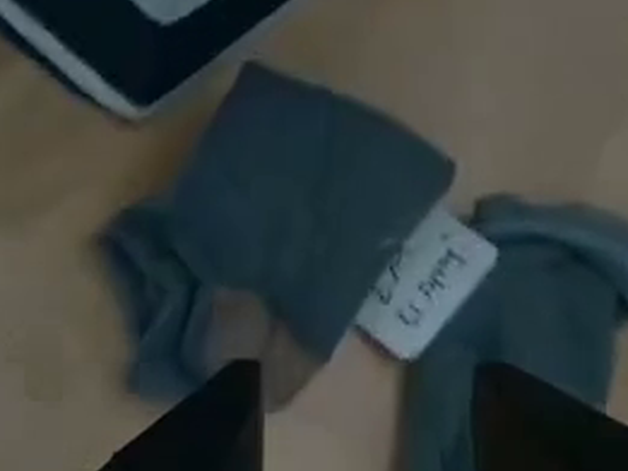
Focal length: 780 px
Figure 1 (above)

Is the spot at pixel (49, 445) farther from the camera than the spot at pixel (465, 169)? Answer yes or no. no
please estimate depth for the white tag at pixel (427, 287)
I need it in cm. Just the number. 25.5
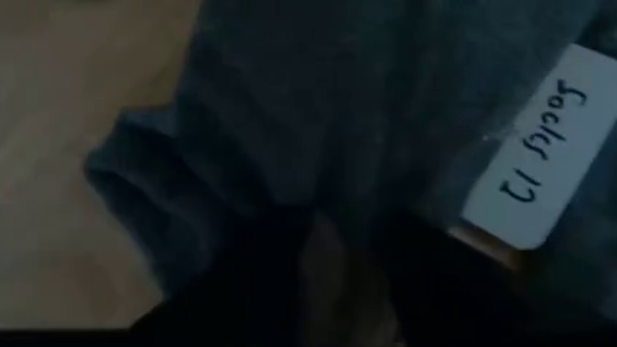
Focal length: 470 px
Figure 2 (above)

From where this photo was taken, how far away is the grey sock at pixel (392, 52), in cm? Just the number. 10.7
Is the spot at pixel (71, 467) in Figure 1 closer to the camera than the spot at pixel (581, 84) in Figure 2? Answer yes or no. no
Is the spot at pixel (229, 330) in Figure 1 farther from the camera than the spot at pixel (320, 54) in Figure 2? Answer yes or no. yes
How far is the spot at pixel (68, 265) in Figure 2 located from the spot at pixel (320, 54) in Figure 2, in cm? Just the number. 7.1
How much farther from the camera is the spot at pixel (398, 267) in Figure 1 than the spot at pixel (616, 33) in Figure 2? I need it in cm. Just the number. 14.5
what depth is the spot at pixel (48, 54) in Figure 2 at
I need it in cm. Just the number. 9.9
